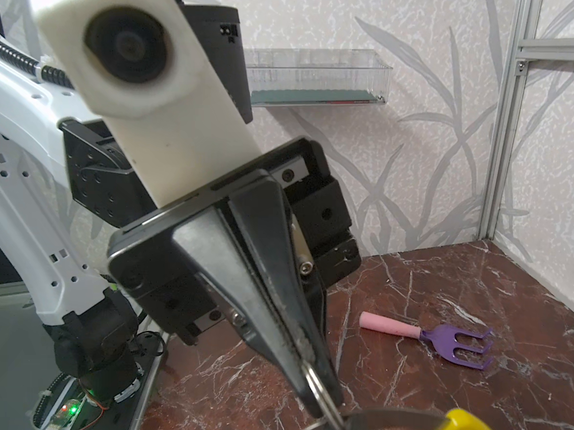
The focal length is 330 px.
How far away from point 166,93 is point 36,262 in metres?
0.375

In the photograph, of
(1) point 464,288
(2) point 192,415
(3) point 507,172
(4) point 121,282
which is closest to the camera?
(4) point 121,282

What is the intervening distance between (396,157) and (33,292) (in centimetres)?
64.6

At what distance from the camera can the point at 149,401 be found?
1.596 ft

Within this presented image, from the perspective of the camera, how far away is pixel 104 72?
10.5 cm

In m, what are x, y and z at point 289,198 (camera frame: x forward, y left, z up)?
(0.164, -0.003, 0.007)

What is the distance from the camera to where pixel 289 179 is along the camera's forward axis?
160 mm

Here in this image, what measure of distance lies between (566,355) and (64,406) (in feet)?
2.413

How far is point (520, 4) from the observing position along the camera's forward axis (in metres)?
0.613

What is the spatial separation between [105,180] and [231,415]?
0.343 m

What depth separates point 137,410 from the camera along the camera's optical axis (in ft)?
1.558

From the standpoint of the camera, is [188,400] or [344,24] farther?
[344,24]

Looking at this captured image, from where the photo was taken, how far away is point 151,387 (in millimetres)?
507

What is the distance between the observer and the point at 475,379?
1.387 ft

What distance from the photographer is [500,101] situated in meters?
0.682

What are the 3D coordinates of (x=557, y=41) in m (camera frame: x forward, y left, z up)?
(0.528, -0.469, 0.283)

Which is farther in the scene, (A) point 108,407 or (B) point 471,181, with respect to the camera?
(B) point 471,181

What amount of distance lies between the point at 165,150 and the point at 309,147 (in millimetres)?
61

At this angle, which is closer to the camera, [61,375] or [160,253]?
[160,253]

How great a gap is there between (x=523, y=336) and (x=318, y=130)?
1.723 feet

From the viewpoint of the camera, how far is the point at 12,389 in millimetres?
545

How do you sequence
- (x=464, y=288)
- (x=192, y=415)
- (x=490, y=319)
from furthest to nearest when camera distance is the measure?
(x=464, y=288) > (x=490, y=319) > (x=192, y=415)

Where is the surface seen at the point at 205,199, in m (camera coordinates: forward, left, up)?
(0.144, 0.032, 0.005)
